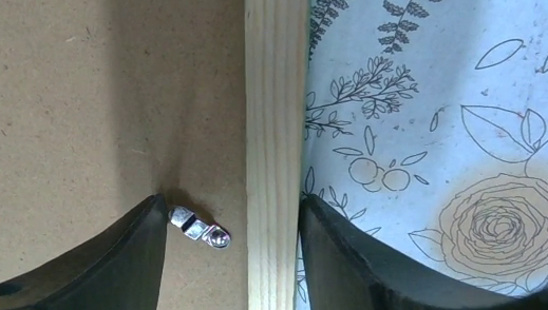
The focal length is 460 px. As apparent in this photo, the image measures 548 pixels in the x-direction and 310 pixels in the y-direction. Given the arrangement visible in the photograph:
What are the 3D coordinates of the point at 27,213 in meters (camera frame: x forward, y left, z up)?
(0.155, 0.087, -0.021)

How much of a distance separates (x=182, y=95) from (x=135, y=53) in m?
0.02

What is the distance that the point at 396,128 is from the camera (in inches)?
5.48

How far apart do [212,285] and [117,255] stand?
0.250 feet

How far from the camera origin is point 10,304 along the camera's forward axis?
60 millimetres

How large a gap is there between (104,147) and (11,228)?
5.6 cm

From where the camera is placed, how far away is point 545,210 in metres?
0.15

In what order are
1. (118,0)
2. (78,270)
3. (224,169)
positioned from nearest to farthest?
(78,270)
(118,0)
(224,169)

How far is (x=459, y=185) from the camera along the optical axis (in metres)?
0.15

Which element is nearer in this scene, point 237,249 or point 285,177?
point 285,177

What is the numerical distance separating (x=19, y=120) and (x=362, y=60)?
0.11 m

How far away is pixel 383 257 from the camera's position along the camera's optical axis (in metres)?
0.09

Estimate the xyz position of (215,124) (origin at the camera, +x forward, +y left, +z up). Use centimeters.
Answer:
(13.3, 1.7, 0.9)

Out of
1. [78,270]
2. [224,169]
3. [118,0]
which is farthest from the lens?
[224,169]

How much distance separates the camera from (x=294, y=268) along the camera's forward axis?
0.15 metres

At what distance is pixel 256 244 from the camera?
0.15 m

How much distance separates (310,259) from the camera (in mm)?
129

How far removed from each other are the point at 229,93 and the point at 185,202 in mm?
41

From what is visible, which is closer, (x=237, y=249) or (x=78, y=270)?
(x=78, y=270)

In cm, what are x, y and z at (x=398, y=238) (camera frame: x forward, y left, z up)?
(15.7, -4.1, -2.8)

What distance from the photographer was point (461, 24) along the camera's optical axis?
0.12m

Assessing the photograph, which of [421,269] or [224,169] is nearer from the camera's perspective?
[421,269]

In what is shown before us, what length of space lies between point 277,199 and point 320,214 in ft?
0.06
